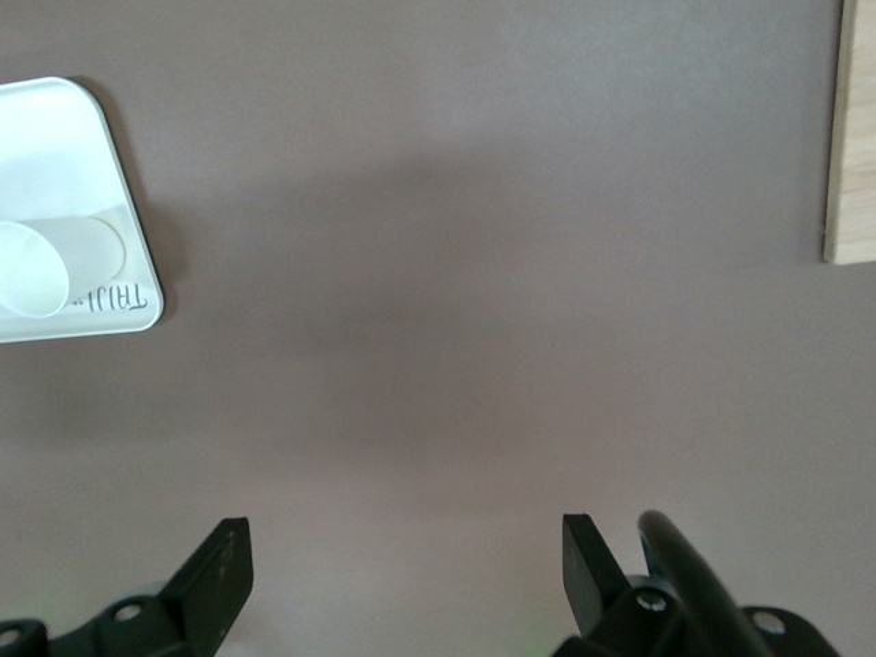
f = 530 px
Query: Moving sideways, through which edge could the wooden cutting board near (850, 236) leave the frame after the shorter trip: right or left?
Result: Right
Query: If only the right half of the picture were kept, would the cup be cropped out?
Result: Yes
